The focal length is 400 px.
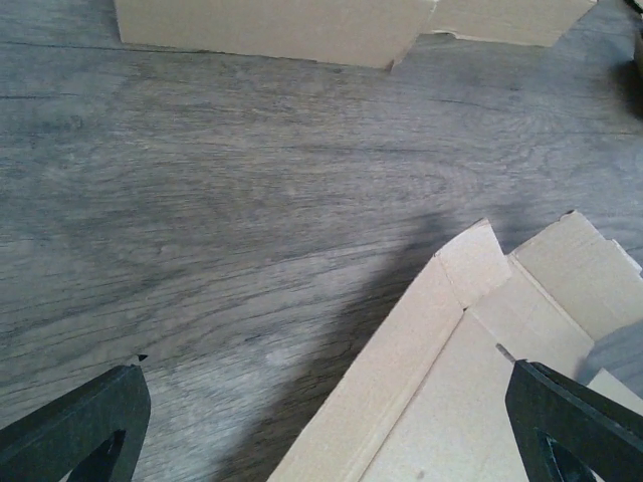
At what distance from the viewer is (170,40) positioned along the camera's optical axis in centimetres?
22.6

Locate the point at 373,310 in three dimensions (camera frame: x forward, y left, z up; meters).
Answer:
(0.225, -0.027, -0.038)

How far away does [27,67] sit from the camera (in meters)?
0.199

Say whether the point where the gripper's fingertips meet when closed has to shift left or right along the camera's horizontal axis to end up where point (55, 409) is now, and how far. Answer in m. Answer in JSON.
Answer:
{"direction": "left", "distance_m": 0.049}

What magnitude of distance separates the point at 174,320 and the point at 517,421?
15.1cm

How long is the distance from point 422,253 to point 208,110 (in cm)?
15.5

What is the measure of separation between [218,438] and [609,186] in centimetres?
36.9

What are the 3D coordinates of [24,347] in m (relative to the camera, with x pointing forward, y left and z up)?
(0.163, 0.126, -0.043)

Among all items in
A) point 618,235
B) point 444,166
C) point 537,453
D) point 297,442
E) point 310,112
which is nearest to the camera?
point 537,453

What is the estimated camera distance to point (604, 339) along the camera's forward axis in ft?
0.916

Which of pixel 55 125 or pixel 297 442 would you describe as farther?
pixel 55 125

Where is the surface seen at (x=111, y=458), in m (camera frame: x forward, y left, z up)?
(0.081, 0.045, -0.045)

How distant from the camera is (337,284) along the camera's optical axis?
0.222 meters

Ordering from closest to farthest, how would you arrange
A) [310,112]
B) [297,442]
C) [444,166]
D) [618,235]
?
[297,442], [310,112], [444,166], [618,235]

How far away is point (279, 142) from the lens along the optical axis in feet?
0.782

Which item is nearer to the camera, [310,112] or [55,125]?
[55,125]

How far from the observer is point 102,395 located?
3.03 inches

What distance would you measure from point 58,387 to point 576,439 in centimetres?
18.4

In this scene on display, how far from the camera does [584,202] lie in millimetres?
323

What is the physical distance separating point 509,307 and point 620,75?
32.5 centimetres

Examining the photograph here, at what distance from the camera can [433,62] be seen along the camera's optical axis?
1.020 feet

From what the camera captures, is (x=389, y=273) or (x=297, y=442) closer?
(x=297, y=442)

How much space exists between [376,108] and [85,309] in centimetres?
21.4

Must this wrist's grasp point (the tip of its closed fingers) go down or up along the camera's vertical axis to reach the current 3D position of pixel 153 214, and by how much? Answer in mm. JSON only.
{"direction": "up", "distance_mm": 50}

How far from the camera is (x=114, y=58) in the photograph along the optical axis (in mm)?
217

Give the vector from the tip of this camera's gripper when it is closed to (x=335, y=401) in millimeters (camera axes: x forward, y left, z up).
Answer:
(84, -4, -37)

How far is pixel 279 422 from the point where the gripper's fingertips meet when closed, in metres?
0.109
